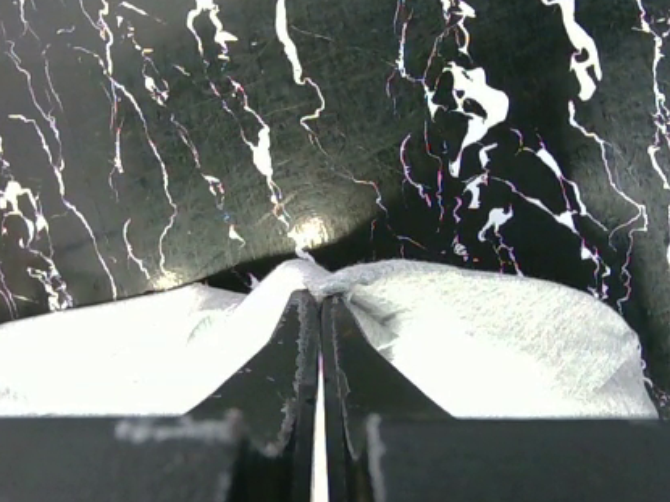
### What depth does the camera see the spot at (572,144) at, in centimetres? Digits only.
31.4

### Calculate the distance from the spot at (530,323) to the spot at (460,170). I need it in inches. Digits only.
3.5

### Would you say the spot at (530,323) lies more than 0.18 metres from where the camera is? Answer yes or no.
Yes.

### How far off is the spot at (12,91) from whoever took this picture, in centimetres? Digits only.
40.9

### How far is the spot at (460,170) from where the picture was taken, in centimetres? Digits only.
33.4

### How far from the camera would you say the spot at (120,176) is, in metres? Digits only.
0.399

